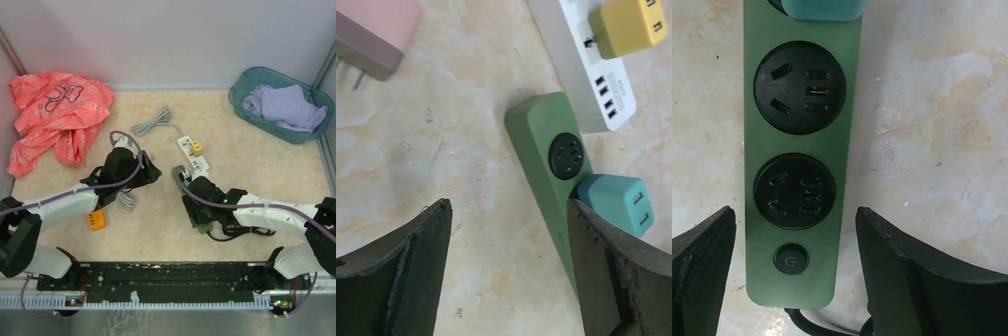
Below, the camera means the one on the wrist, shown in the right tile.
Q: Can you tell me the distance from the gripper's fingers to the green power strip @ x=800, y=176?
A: It measures 0.025 m.
